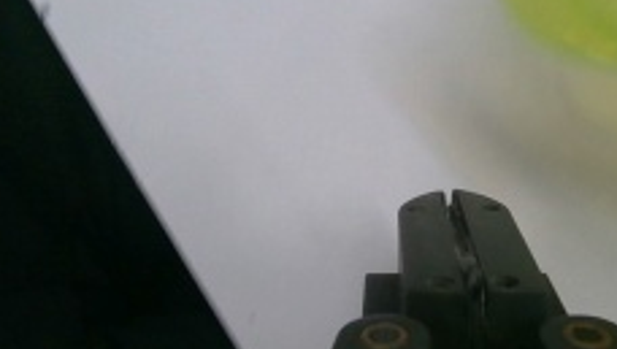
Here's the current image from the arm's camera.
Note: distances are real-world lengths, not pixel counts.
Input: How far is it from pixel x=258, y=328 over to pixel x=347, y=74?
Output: Best guess: 70 millimetres.
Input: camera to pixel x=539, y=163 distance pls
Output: It's roughly 140 millimetres from the lens.
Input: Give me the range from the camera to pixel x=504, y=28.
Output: It's roughly 153 millimetres from the lens.
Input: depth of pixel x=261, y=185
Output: Roughly 156 millimetres from the viewpoint.
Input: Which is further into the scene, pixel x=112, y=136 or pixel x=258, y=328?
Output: Pixel x=112, y=136 is the farther one.
